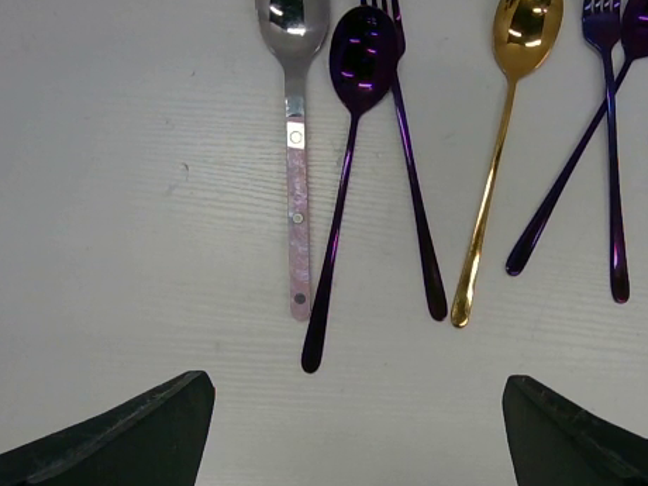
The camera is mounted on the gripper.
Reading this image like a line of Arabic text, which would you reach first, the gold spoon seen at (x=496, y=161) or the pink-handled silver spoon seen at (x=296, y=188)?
the gold spoon

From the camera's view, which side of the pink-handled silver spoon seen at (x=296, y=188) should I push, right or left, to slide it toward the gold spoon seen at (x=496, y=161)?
left

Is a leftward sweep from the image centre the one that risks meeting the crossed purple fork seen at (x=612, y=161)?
no

